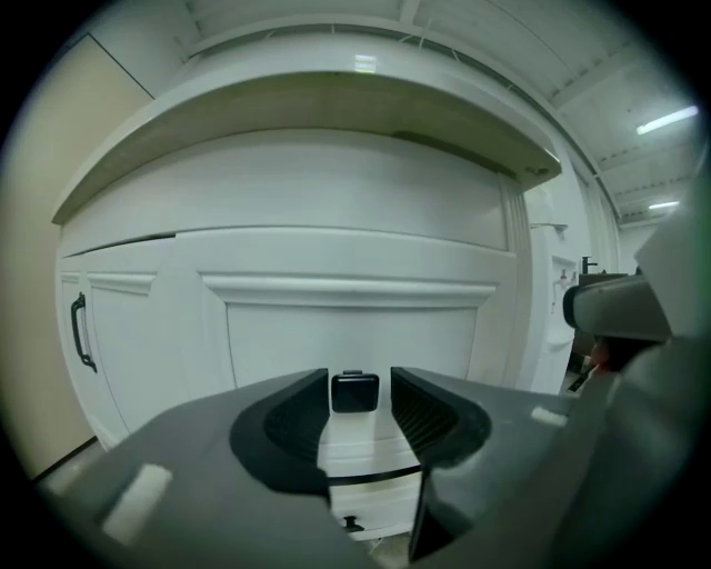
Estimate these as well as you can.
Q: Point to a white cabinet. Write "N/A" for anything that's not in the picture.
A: (332, 188)
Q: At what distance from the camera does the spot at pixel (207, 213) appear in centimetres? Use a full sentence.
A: The estimated depth of the spot at pixel (207, 213) from the camera is 10 cm.
